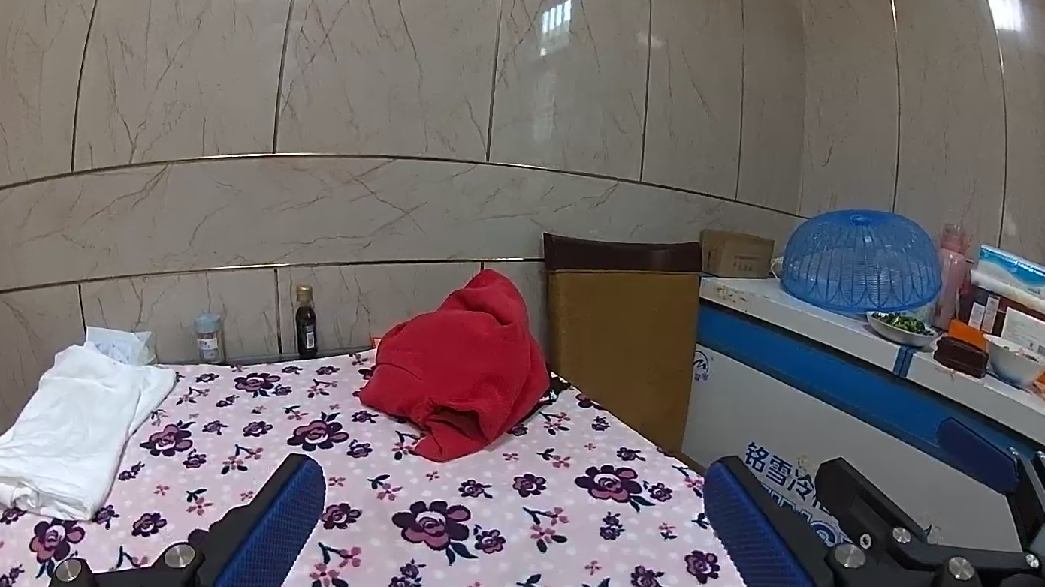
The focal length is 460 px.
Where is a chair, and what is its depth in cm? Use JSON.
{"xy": [623, 342], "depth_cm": 101.7}
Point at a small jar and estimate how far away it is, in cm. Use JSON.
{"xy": [207, 336], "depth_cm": 66.9}
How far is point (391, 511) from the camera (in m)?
0.414
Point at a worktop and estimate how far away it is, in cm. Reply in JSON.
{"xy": [521, 567], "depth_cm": 36.1}
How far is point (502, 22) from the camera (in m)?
0.778
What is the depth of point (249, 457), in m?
0.457
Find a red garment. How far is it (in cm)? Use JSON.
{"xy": [465, 368], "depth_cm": 54.7}
